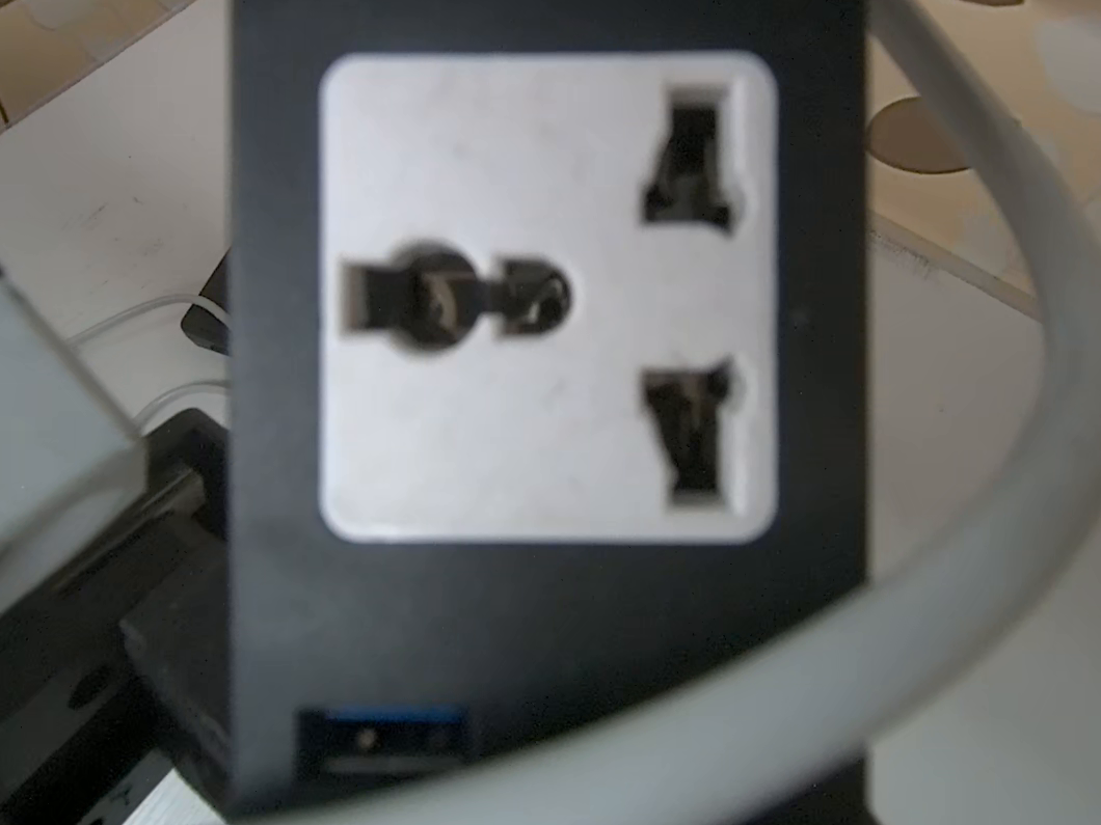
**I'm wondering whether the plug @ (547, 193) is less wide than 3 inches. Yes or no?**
Yes

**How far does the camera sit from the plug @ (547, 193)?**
Approximately 5.6 centimeters.

